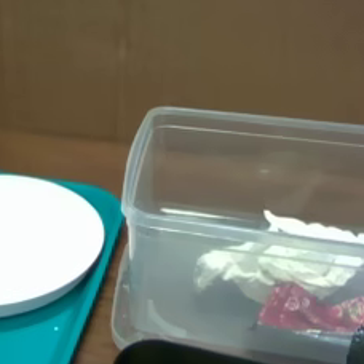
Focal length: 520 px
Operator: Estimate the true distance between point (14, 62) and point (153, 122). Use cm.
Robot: 27.1 centimeters
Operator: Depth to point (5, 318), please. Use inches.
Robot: 13.6 inches
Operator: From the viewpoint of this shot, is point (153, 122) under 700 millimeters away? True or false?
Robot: True
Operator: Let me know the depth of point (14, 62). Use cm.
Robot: 61.2 centimeters
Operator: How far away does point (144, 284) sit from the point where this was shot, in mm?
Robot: 322 millimeters
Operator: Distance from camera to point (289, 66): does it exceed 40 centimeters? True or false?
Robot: True
